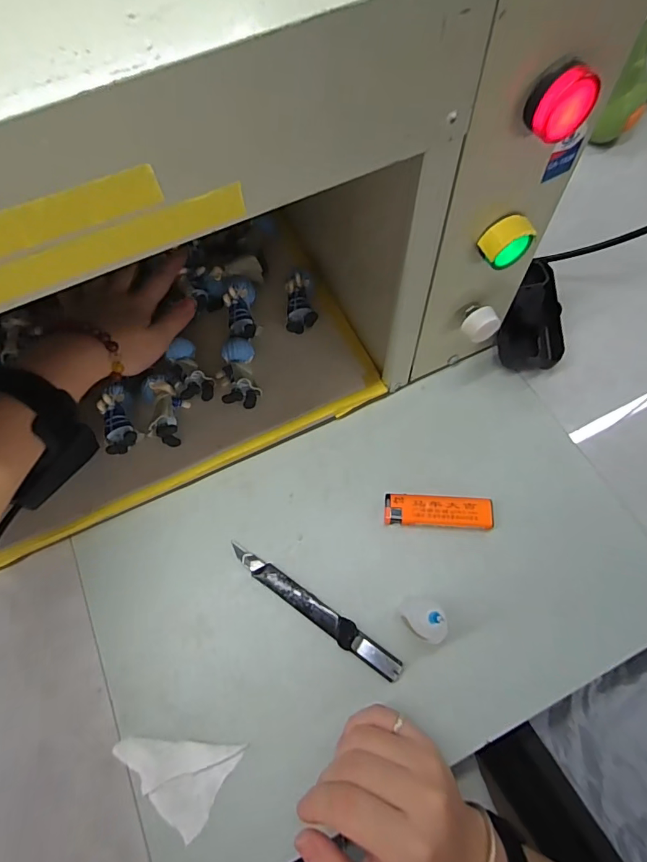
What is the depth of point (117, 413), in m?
0.359
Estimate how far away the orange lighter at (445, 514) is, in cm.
34.4
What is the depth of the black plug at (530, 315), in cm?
40.3
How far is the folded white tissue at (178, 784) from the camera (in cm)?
29.5
